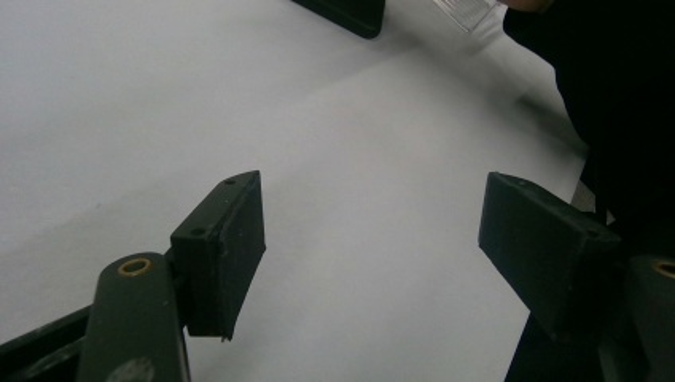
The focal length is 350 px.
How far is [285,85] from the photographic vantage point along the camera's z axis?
0.691ft

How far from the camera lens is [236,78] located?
0.647 feet

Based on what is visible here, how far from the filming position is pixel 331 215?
181 mm

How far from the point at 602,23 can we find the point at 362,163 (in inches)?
8.48

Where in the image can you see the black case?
(349, 11)

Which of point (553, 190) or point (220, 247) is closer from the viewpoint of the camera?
point (220, 247)

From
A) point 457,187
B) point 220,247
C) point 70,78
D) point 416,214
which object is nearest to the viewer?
point 220,247

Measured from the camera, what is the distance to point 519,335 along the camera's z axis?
7.67 inches

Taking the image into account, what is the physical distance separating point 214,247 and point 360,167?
14.4cm

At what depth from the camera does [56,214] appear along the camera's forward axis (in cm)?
13.0

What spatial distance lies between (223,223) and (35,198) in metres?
0.106

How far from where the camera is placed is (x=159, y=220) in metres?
0.144

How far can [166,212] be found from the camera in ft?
0.482

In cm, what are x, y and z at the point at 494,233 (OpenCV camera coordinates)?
(4.7, 1.3, 10.3)

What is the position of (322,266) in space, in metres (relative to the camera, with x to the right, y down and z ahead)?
(-0.007, 0.036, 0.165)

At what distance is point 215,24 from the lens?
0.210m

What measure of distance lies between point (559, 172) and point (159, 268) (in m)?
0.324

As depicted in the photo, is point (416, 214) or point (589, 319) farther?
point (416, 214)
